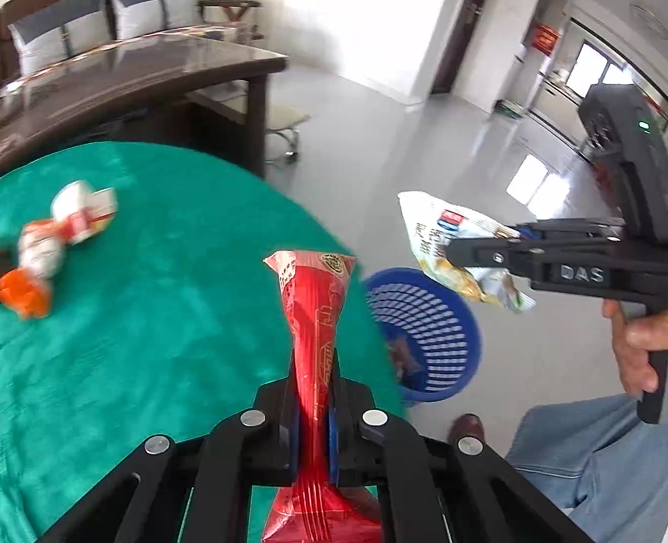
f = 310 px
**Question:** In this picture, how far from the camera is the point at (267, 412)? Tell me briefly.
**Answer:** It's roughly 8.4 centimetres from the lens.

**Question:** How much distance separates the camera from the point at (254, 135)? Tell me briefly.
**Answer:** About 72.8 centimetres.

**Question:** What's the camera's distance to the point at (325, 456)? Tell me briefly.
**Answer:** 8.0 centimetres from the camera.

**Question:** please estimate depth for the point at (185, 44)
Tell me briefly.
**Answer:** Somewhere near 63.8 centimetres.

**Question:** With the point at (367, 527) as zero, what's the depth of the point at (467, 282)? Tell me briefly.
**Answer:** Roughly 13.7 centimetres farther from the camera.

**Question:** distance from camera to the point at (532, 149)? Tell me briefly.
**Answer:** Somewhere near 242.3 centimetres.

